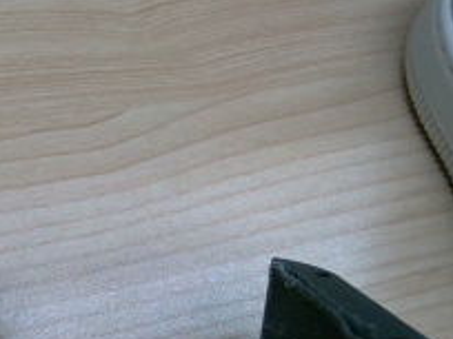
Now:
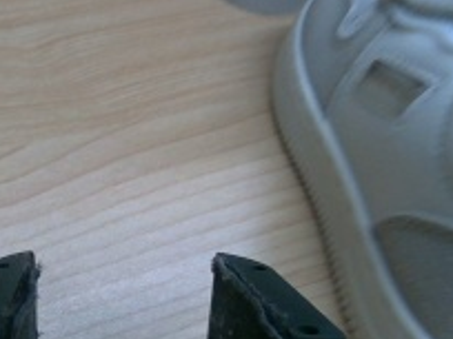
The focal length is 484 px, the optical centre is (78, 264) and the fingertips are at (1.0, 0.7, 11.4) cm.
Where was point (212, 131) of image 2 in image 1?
[333, 107]
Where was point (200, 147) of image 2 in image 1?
[320, 123]
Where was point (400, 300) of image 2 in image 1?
out of view
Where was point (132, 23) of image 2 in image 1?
out of view
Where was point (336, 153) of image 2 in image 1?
out of view
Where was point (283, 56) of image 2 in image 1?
[422, 25]
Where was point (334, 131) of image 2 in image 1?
out of view
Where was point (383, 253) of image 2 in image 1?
out of view
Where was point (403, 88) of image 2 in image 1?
out of view
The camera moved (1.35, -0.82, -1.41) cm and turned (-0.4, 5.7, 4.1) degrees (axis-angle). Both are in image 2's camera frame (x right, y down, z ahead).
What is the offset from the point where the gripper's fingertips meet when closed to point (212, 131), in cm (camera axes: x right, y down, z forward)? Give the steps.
In image 1: (333, 107)
Lens distortion: small
Corrected for the turn = (333, 107) rotated by (0.4, -5.7, -4.1) degrees = (264, 95)
Parallax in x = 264 - 212 = 52 px
Pixels from centre = 264 - 78 = 186 px
Depth = (focal length · move right - pixels from centre · move ahead) / parallax = (484 · 1.35 - 186 · (-1.41)) / 52 = (653.4 - (-262.26)) / 52 = 915.66 / 52 = 17.6 cm
Right of the camera = (x - centre x) · depth / focal length = (212 - 78) · 17.6 / 484 = 4.9 cm
Down from the camera = (y - centre y) · depth / focal length = (131 - 264) · 17.6 / 484 = -4.8 cm
Offset = (right, down, depth) - fingertips = (4.9, -4.8, 17.6) - (1.0, 0.7, 11.4) = (3.9, -5.5, 6.2) cm
Between the fingers? no
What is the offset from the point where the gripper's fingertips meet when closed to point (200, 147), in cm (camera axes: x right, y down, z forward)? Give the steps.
In image 1: (320, 123)
Lens distortion: small
Corrected for the turn = (320, 123) rotated by (0.4, -5.7, -4.1) degrees = (253, 111)
Parallax in x = 253 - 200 = 53 px
Pixels from centre = 253 - 78 = 175 px
Depth = (focal length · move right - pixels from centre · move ahead) / parallax = (484 · 1.35 - 175 · (-1.41)) / 53 = (653.4 - (-246.75)) / 53 = 900.15 / 53 = 17.0 cm
Right of the camera = (x - centre x) · depth / focal length = (200 - 78) · 17.0 / 484 = 4.3 cm
Down from the camera = (y - centre y) · depth / focal length = (147 - 264) · 17.0 / 484 = -4.1 cm
Offset = (right, down, depth) - fingertips = (4.3, -4.1, 17.0) - (1.0, 0.7, 11.4) = (3.3, -4.8, 5.6) cm
Between the fingers? no
